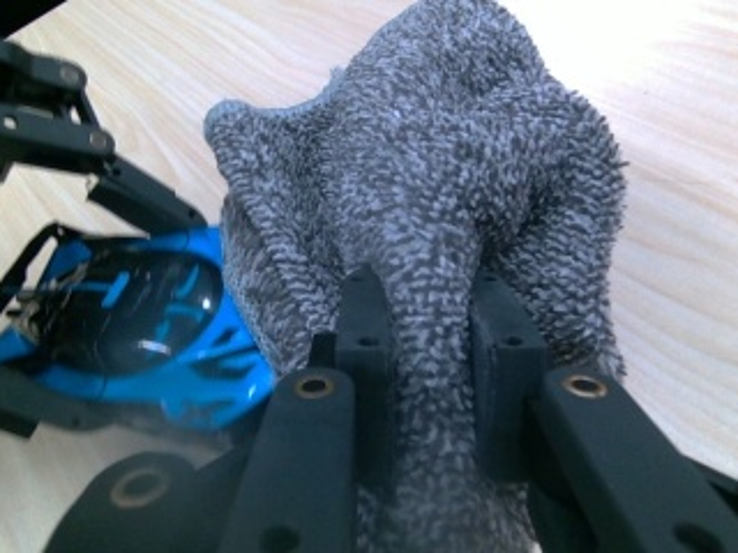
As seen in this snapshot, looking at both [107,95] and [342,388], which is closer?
[342,388]

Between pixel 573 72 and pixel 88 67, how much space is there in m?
0.337

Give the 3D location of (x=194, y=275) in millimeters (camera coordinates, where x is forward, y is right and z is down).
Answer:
(153, -53, 0)

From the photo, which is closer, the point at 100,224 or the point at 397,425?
the point at 397,425

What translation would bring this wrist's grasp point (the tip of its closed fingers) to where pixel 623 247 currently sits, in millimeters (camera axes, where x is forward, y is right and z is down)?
(96, 97, -18)

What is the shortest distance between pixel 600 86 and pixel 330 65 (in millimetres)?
157

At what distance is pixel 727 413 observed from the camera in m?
0.170

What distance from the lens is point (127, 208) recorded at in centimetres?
17.3

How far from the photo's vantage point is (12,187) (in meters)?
0.320

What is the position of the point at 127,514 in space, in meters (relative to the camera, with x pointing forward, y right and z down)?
(0.052, -0.025, 0.025)

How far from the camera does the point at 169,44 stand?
36.3 cm

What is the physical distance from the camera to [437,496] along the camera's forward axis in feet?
0.238

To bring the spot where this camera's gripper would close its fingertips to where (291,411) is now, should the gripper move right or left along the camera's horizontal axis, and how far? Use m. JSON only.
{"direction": "left", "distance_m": 0.020}

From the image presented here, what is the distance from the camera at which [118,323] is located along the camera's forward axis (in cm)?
14.8

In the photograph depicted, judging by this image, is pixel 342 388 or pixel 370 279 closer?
pixel 342 388

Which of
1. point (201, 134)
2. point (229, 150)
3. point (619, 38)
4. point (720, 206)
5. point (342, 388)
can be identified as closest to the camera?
point (342, 388)

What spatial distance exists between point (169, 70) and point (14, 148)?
0.742 feet

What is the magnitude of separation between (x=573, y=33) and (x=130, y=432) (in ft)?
1.000

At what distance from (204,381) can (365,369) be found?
77 millimetres

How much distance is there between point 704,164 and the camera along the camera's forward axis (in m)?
0.222

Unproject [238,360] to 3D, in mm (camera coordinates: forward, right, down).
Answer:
(136, -35, 23)

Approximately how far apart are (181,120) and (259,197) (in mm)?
246

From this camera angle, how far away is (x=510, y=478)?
7.4 centimetres

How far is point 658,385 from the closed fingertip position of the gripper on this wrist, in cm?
12.0

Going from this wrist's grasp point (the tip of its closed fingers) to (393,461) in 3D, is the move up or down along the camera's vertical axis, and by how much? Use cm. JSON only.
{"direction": "down", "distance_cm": 2.2}

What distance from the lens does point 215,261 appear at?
6.08 inches

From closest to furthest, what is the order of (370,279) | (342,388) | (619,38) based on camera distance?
(342,388) < (370,279) < (619,38)
